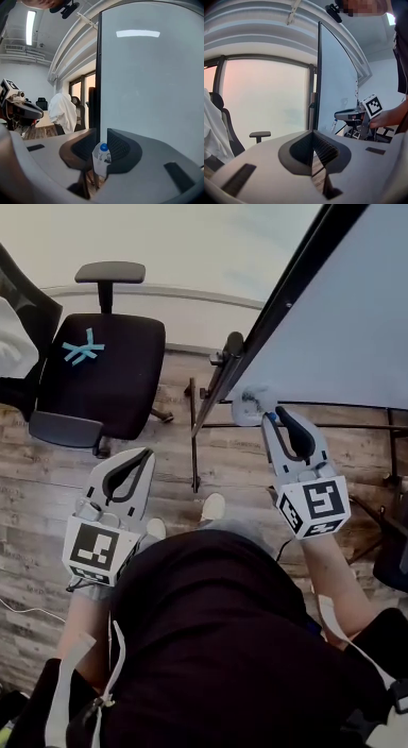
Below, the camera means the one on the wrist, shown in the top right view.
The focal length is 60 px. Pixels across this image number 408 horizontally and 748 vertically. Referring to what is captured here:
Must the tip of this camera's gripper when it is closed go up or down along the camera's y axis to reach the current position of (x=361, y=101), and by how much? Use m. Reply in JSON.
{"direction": "up", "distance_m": 0.054}

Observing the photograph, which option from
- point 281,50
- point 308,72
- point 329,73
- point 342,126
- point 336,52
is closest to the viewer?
point 329,73

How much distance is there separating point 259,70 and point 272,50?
14.40 inches

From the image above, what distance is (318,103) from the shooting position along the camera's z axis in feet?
0.88

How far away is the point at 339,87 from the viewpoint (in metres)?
0.40

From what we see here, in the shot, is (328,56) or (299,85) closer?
(328,56)

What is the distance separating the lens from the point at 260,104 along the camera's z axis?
835mm

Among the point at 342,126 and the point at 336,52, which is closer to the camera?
the point at 336,52

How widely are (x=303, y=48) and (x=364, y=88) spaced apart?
89.98 inches

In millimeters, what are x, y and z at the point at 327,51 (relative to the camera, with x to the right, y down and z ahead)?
(122, -311, 287)

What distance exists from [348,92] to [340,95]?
0.20 meters

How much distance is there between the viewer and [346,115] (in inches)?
8.01

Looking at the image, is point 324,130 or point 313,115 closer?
point 313,115

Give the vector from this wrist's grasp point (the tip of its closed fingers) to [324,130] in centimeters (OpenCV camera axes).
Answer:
(9.0, 11.7, 21.6)

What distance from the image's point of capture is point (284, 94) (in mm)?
1001

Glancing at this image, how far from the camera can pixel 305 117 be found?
3.884 ft

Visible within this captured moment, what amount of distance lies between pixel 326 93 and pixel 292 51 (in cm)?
86.7

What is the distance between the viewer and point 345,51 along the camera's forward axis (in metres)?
0.50

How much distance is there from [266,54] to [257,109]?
2.920ft

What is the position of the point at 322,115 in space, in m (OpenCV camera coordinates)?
(0.088, 0.071, 0.304)

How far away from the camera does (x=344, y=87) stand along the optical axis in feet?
1.51

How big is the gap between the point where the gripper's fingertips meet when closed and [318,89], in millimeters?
200

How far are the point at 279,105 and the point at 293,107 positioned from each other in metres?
0.24

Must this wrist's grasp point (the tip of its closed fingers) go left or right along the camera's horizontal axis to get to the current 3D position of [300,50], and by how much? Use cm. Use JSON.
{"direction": "left", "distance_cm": 11.2}

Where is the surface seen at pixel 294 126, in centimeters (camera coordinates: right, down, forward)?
(-22.2, 46.5, 111.4)

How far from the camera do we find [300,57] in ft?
2.89

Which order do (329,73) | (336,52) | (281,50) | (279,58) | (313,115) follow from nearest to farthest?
(313,115) < (329,73) < (336,52) < (281,50) < (279,58)
